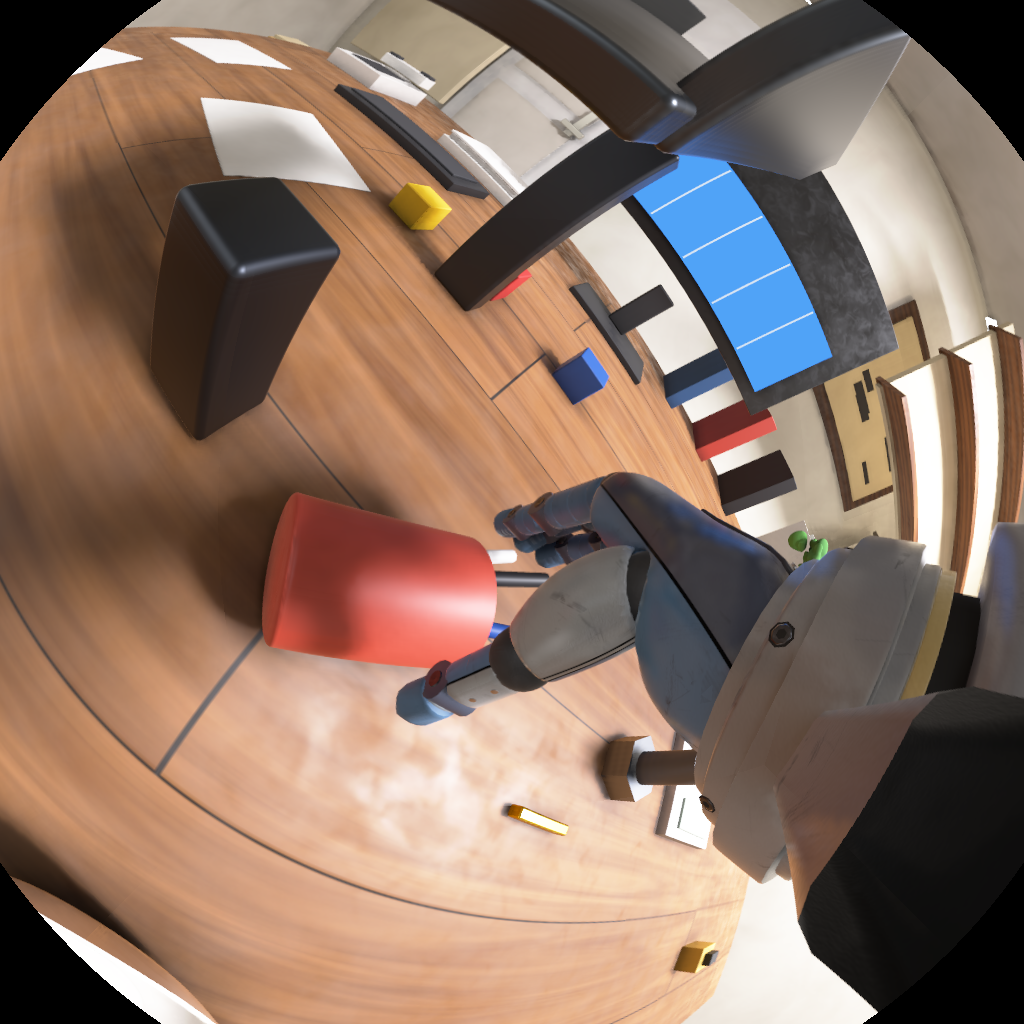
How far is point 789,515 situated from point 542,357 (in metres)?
2.64

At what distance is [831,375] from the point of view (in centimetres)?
62.9

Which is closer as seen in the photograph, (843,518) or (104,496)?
(104,496)

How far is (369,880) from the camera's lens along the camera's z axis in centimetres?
11.6

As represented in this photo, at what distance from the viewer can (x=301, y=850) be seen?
10.4 centimetres

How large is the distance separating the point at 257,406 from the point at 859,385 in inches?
104.40

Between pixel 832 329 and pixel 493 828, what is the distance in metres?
1.06

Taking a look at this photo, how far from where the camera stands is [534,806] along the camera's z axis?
210mm

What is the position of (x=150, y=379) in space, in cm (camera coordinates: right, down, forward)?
(-18.9, -6.9, 12.1)

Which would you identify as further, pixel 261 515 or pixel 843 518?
pixel 843 518

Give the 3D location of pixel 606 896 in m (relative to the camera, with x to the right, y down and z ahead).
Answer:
(0.090, 0.368, 0.213)

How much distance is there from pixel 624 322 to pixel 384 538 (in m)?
0.86

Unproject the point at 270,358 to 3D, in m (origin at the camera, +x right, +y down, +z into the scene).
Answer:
(-0.109, -0.069, 0.135)

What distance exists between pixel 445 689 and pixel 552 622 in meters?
0.04

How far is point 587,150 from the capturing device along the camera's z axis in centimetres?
21.2

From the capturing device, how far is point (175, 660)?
0.341ft

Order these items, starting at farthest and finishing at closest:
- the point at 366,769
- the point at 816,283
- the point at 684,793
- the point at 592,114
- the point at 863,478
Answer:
the point at 863,478, the point at 592,114, the point at 816,283, the point at 684,793, the point at 366,769

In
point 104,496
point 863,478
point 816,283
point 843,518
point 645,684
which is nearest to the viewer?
point 645,684

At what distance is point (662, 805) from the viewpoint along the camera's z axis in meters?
0.32

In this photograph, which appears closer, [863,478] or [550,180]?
[550,180]

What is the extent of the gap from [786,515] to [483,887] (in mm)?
2884

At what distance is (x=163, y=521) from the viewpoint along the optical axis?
117 millimetres

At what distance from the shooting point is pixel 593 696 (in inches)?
11.82
